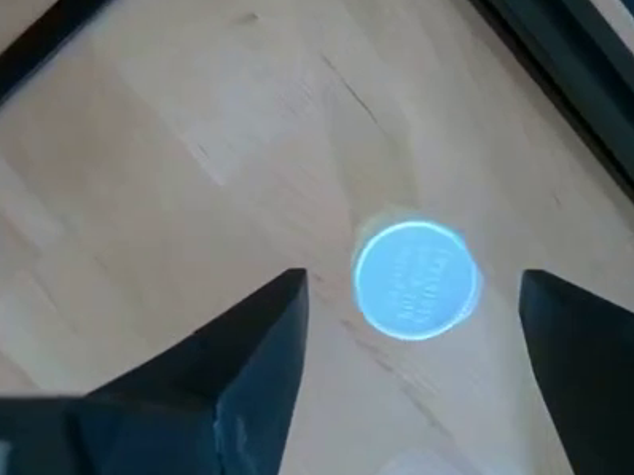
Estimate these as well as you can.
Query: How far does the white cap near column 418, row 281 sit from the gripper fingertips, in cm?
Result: 0.5 cm
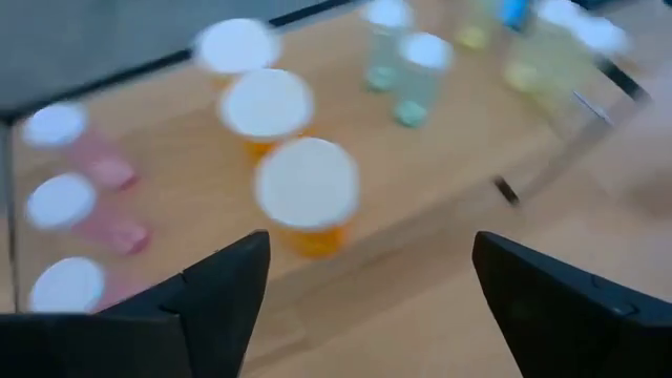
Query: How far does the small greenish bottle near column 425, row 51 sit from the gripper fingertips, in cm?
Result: 14.4 cm
